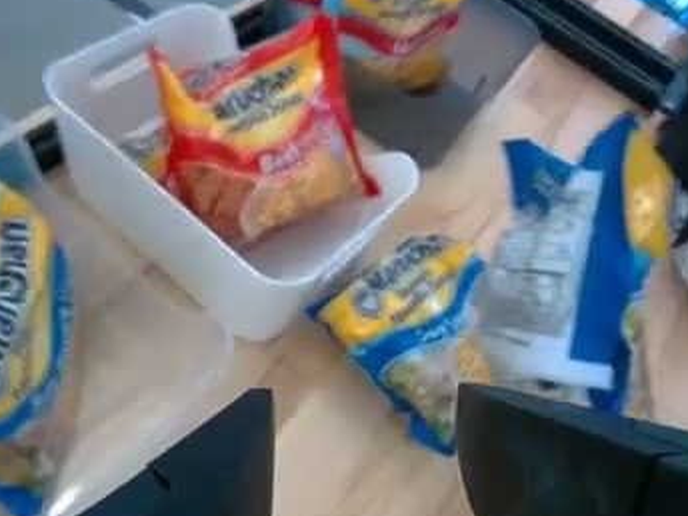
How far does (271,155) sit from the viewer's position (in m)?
0.375

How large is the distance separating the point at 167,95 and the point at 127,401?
16.8 cm

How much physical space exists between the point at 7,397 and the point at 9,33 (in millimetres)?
1506

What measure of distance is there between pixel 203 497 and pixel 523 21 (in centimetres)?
55.0

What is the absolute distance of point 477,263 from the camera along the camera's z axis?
45.5 centimetres

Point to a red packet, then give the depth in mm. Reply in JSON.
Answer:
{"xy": [251, 127], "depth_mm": 373}

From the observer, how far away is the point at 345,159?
417 mm

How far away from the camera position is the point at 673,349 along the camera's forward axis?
19.74 inches

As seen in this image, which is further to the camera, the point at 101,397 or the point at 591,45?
the point at 591,45

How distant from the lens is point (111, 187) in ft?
1.252

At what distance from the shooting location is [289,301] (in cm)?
35.3

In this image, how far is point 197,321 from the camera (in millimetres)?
395

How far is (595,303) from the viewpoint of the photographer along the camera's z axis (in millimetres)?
192

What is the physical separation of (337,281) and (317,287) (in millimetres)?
51

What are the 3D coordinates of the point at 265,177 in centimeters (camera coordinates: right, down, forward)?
(-4.6, -4.6, 37.1)

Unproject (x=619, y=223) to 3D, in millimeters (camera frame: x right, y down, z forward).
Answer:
(80, -10, 195)

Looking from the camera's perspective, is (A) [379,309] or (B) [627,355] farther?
(A) [379,309]

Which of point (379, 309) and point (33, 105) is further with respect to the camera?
point (33, 105)
